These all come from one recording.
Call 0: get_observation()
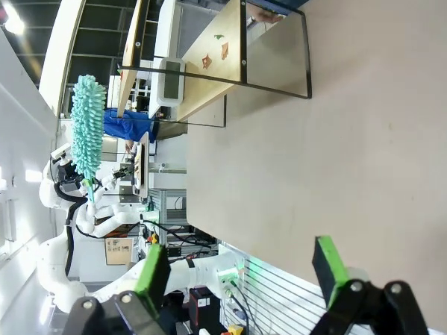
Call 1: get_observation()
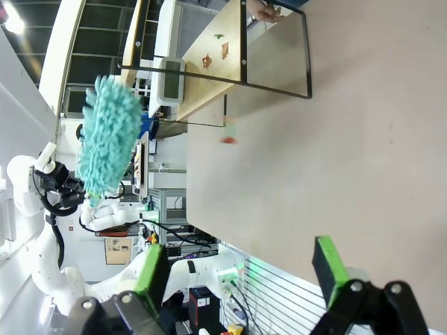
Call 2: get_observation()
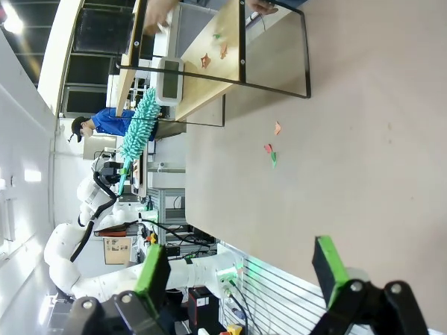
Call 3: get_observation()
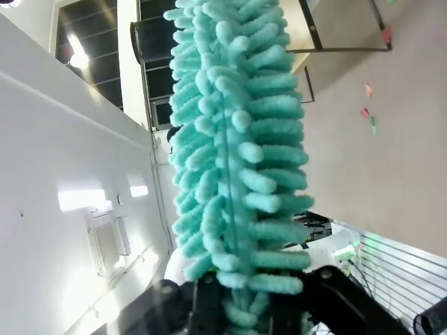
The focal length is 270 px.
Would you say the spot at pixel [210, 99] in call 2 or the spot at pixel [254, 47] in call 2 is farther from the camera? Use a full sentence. Of the two, the spot at pixel [210, 99] in call 2 and the spot at pixel [254, 47] in call 2, the farther is the spot at pixel [254, 47] in call 2.
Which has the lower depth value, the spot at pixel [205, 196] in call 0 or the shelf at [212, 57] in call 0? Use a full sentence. Of the spot at pixel [205, 196] in call 0 and the shelf at [212, 57] in call 0, the one in front from the camera's view is the shelf at [212, 57] in call 0.
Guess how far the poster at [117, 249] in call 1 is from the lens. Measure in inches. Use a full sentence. The distance between the camera and the poster at [117, 249] in call 1 comes out to 116.3 in.
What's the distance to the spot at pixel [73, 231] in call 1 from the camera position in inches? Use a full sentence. The depth of the spot at pixel [73, 231] in call 1 is 183.7 in.
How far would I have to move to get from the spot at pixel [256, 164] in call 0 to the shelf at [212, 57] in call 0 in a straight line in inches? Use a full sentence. The shelf at [212, 57] in call 0 lies at a distance from the spot at pixel [256, 164] in call 0 of about 11.3 in.
